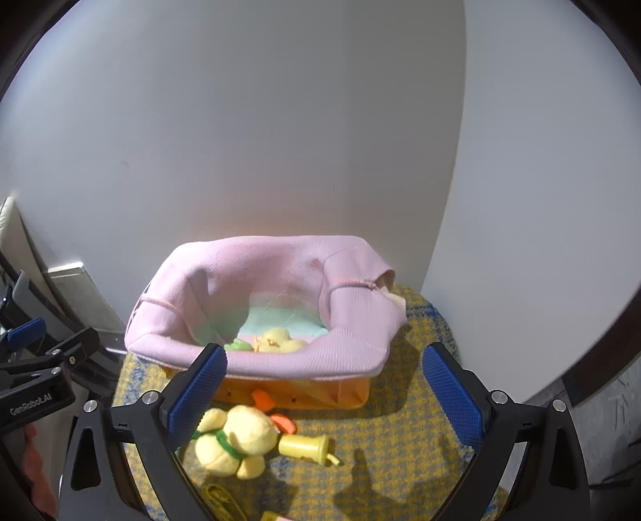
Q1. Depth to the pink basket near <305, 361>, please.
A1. 8.0in.

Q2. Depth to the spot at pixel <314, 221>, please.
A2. 16.4in.

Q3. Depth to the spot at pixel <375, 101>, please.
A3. 11.2in.

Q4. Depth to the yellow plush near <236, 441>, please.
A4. 8.8in.

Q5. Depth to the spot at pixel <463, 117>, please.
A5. 11.3in.

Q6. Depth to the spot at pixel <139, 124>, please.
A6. 10.3in.

